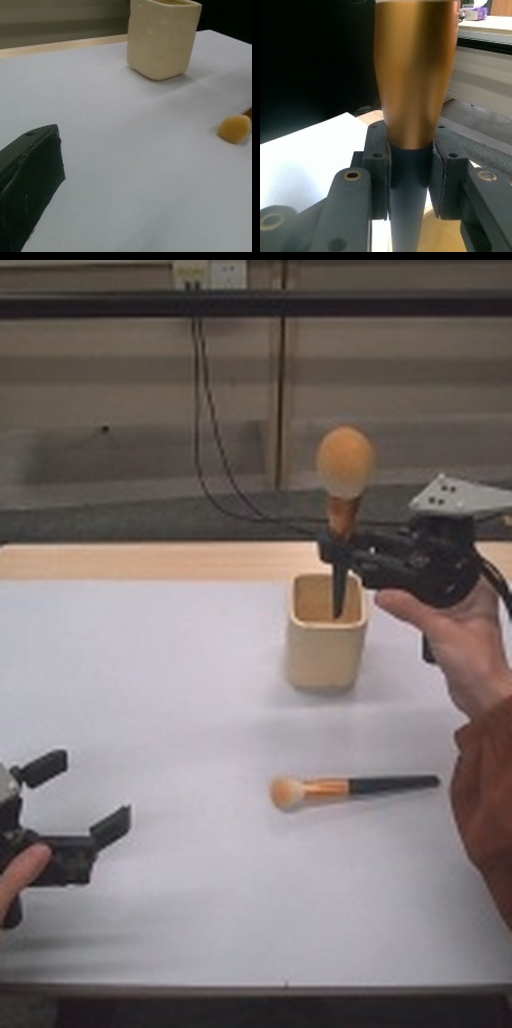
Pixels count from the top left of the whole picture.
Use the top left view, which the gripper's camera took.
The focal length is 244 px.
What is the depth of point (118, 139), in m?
0.244
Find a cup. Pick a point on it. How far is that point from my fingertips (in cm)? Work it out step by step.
Where the fingertips would meet: at (171, 134), depth ~ 11.4 cm
Cup: at (162, 35), depth ~ 32.1 cm
Forward = object depth - fingertip depth = 32.1 - 11.4 = 20.7 cm
Right of the fingertips ~ 0.7 cm
Down from the fingertips ~ -11.7 cm
Total distance = sqrt(forward**2 + right**2 + down**2) = sqrt(20.7**2 + 0.7**2 + (-11.7)**2) = 23.8 cm
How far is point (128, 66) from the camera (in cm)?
39.8
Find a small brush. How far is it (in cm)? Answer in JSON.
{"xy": [247, 119], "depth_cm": 26.3}
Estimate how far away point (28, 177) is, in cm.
7.0
